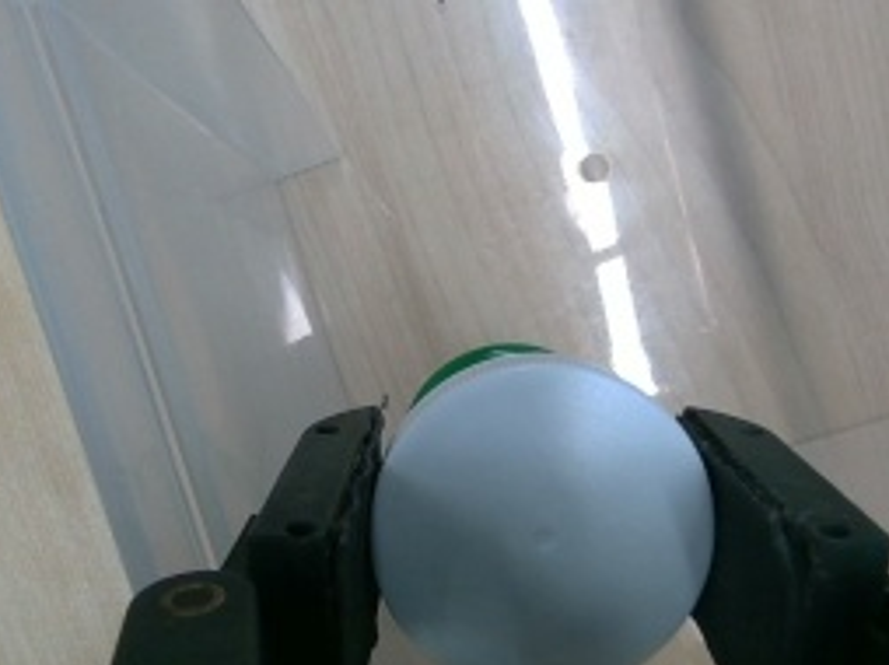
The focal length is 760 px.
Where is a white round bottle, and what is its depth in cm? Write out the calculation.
Pixel: (530, 526)
Edge pixels: (376, 523), (712, 523)
Size in pixels = 712 - 376 = 336 px
True size ≈ 3.8 cm
Depth = focal length · true size / size in pixels = 760 · 3.8 / 336 = 8.6 cm
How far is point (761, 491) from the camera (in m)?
0.080
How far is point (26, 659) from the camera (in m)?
0.180
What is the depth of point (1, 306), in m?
0.171
